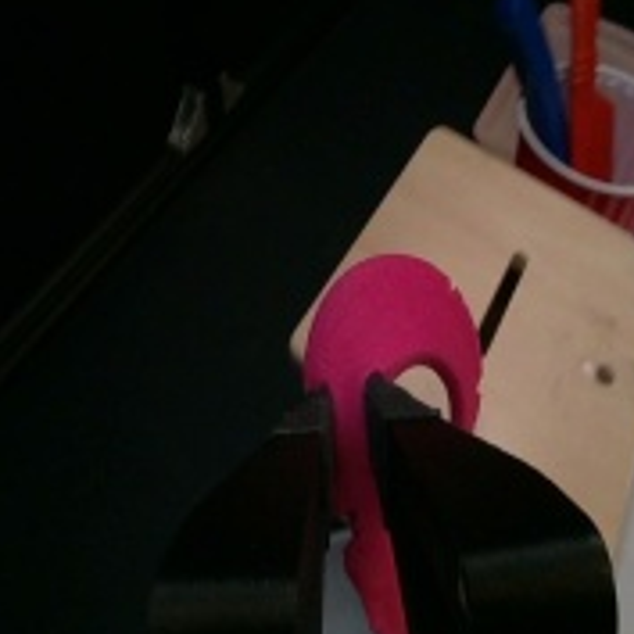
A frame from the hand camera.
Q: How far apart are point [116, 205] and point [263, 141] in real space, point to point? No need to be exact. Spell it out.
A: Thirteen centimetres
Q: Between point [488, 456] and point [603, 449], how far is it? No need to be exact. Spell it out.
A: Sixteen centimetres
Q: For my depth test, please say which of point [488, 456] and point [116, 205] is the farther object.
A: Point [116, 205]
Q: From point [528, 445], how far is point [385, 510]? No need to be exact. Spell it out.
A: Twelve centimetres
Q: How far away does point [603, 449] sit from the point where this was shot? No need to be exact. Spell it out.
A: Twenty-three centimetres
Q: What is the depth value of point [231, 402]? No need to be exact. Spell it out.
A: Thirty-seven centimetres
